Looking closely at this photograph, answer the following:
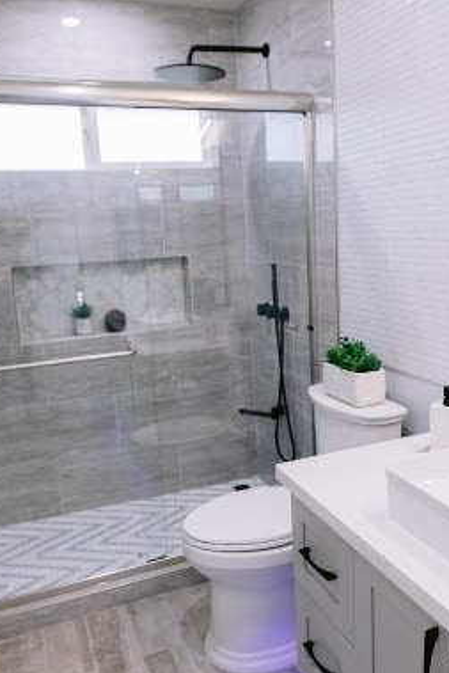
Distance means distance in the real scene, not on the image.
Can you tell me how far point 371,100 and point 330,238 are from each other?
1.97 ft

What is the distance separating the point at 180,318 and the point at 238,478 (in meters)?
0.94

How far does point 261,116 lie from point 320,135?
429 millimetres

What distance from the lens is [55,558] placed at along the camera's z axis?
2763 millimetres

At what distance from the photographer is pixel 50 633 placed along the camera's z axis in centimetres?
236

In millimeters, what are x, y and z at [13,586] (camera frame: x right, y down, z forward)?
(-874, 1041, 2529)

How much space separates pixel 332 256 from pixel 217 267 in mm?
811

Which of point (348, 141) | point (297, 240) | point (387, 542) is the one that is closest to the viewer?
point (387, 542)

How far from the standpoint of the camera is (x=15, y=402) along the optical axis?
3053mm

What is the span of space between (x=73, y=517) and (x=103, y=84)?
210 centimetres

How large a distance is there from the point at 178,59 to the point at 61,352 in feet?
5.59

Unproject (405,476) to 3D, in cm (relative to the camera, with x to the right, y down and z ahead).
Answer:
(42, 32, 133)

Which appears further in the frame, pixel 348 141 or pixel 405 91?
pixel 348 141

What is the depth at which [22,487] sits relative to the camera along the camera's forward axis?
3.08m

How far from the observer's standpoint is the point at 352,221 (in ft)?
7.73

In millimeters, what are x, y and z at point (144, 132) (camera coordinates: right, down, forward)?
(-373, -974, 2796)

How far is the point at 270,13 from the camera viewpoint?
2.83 metres

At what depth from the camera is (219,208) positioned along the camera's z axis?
309 cm

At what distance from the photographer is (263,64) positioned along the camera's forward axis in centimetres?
304

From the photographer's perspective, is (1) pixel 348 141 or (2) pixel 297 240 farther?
(2) pixel 297 240

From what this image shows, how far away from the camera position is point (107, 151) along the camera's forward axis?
2.82 meters

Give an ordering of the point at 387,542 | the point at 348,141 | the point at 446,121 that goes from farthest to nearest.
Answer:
the point at 348,141 → the point at 446,121 → the point at 387,542
